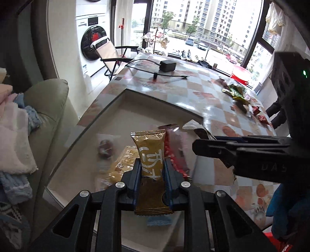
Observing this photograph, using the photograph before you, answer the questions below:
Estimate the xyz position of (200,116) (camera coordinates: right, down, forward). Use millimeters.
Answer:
(112, -36, 256)

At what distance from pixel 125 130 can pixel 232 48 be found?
280.6cm

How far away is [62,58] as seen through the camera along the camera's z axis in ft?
1.747

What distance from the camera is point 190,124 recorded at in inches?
6.40

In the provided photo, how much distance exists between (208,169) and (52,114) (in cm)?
60.3

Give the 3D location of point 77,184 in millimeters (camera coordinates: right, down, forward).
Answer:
(-130, 91, 163)

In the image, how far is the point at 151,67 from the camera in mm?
455

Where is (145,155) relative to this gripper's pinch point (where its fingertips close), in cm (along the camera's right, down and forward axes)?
(-0.6, -1.2, -1.7)

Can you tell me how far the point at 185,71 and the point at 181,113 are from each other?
0.320 metres

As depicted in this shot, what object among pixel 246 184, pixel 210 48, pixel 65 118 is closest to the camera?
pixel 246 184

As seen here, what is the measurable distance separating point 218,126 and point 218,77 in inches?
15.30

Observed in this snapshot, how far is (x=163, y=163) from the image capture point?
109mm

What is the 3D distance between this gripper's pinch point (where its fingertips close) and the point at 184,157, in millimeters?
89

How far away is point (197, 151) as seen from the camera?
132 millimetres

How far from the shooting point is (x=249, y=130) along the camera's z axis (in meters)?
0.309

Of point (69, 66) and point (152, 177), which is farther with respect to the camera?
point (69, 66)

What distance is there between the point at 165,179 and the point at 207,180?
154 millimetres

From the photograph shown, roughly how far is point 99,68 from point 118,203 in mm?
1777

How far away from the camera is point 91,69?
123.4 centimetres

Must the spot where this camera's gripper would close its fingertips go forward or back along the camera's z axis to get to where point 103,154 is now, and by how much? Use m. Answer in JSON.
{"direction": "forward", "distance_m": 0.056}

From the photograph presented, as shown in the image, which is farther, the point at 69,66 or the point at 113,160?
the point at 69,66

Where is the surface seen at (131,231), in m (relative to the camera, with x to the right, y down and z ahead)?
(-0.031, 0.153, 0.135)

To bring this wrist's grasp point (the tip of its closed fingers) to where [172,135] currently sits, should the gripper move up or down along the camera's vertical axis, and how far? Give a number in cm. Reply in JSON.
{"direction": "up", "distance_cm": 2.9}

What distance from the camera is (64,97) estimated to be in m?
0.448

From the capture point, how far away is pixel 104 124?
0.243 meters

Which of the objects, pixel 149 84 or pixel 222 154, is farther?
pixel 149 84

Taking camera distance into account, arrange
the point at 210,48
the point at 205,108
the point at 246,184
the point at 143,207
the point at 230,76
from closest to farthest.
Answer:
the point at 143,207
the point at 246,184
the point at 205,108
the point at 230,76
the point at 210,48
